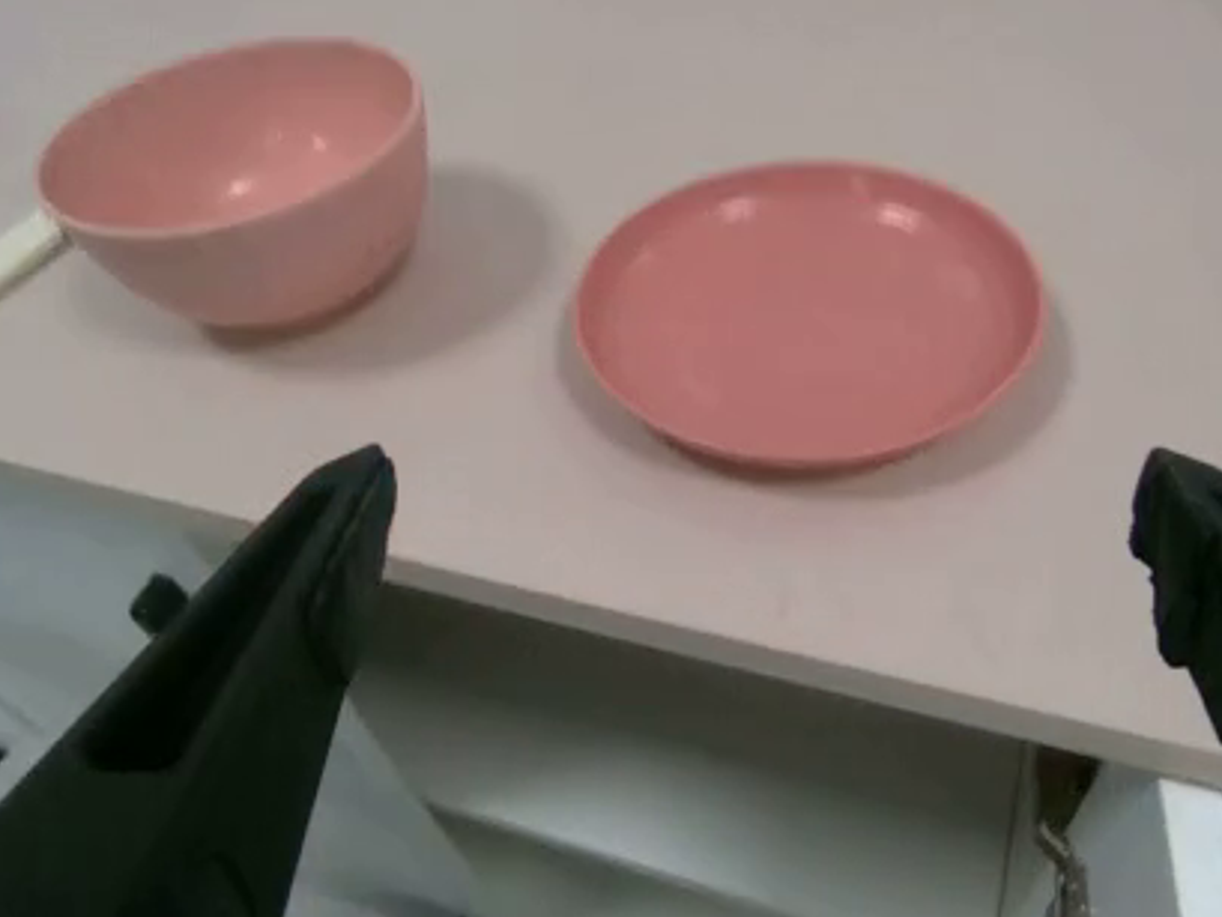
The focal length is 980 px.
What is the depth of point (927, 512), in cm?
30.8
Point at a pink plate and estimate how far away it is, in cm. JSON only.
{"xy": [811, 309], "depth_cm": 37.6}
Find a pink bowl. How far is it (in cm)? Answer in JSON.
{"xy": [234, 177], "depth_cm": 43.4}
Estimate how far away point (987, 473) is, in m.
0.315
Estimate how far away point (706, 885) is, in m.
0.599
